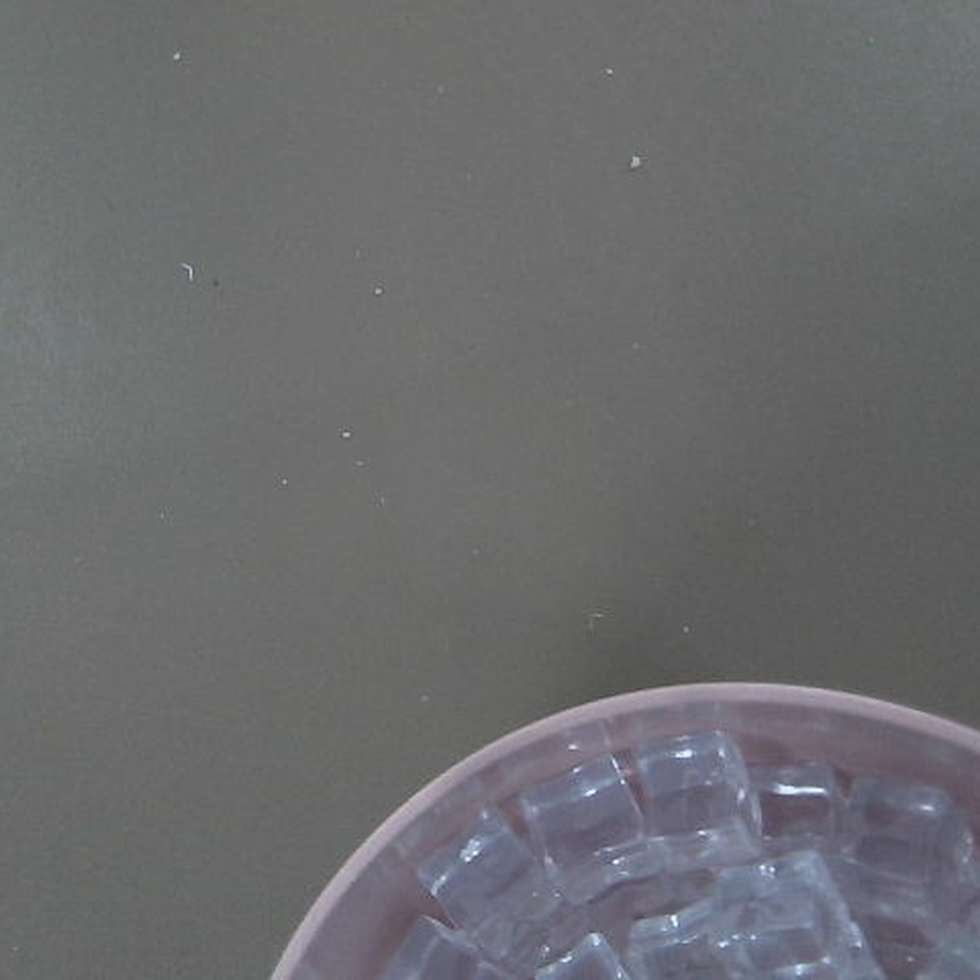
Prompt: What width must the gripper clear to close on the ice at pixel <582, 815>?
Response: about 0.9 inches

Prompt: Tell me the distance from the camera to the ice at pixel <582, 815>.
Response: about 8.3 inches

